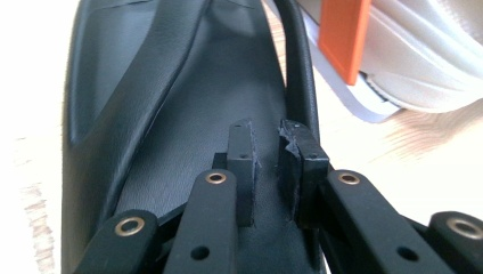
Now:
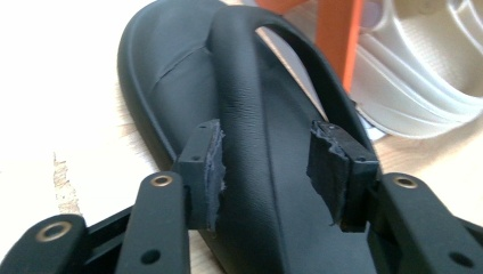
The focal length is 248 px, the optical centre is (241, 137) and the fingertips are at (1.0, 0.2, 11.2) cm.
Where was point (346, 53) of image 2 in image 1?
[359, 11]
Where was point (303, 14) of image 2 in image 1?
out of view
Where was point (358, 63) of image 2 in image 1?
[370, 26]
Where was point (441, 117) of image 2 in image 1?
[467, 84]
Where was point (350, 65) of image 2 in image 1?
[363, 27]
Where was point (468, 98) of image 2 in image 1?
out of view
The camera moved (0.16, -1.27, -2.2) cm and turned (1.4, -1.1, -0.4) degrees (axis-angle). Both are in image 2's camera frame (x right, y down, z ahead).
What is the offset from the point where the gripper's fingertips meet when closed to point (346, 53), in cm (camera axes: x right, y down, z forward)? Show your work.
In image 1: (359, 11)
Lens distortion: small
Without the rotation = (359, 11) rotated by (-1.4, 1.1, 0.4) degrees = (364, 18)
Shift in y = 18 − 53 = -35 px
Pixels from centre = 18 − 137 = -119 px
Depth = (focal length × move down − pixels from centre × move ahead) / shift = (248 × (-1.27) − (-119) × (-2.2)) / (-35) = (-314.96 − 261.8) / (-35) = -576.76 / (-35) = 16.5 cm
Right of the camera = (x − centre x) × depth / focal length = (346 − 241) × 16.5 / 248 = 7.0 cm
Down from the camera = (y − centre y) × depth / focal length = (53 − 137) × 16.5 / 248 = -5.6 cm
Offset = (right, down, depth) − fingertips = (7.0, -5.6, 16.5) − (1.0, 0.2, 11.2) = (6.0, -5.8, 5.3) cm
Would closing now pinch that exact spot? no
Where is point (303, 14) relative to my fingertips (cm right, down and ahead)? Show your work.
In image 1: out of view, so can't triangulate
Estimated depth ≈ 20.3 cm
Right of the camera = (x − centre x) × depth / focal length = (303 − 241) × 20.3 / 248 = 5.1 cm
Down from the camera = (y − centre y) × depth / focal length = (14 − 137) × 20.3 / 248 = -10.1 cm
Offset = (right, down, depth) − fingertips = (5.1, -10.1, 20.3) − (1.0, 0.2, 11.2) = (4.1, -10.3, 9.1) cm
Would closing now pinch that exact spot? no
